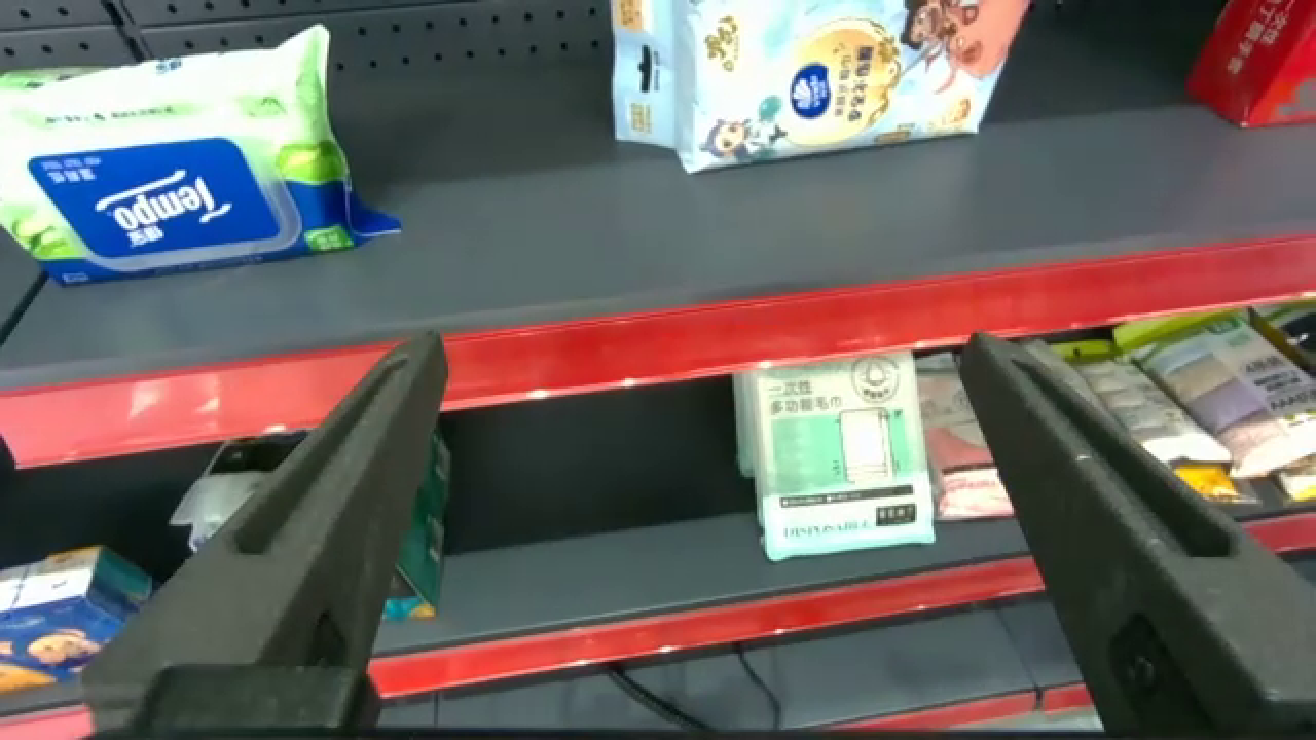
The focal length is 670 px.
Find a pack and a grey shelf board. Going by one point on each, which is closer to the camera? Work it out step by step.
Pack: pixel (175, 163), depth ≈ 33.0 cm
Grey shelf board: pixel (564, 227), depth ≈ 38.7 cm
Comparison: 33.0 < 38.7
Closer: pack
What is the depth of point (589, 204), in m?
0.40
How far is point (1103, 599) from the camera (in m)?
0.09
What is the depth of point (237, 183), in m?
0.34
